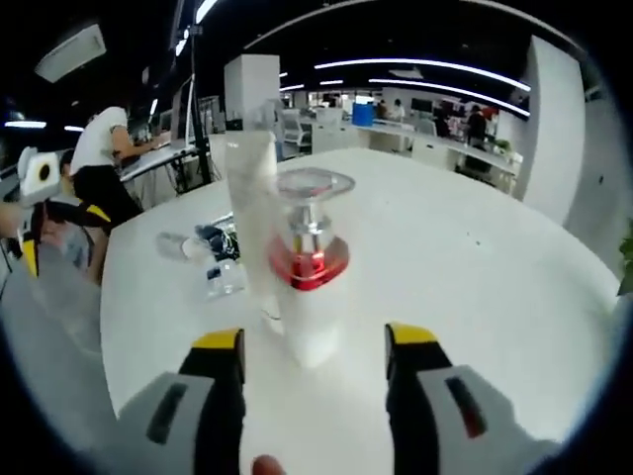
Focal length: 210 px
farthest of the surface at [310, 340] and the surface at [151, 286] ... surface at [151, 286]
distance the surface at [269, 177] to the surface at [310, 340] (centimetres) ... 11.3
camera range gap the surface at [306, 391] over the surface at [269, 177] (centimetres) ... 3.7
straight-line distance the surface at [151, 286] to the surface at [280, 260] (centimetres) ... 27.4
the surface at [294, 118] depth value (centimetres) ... 306.3
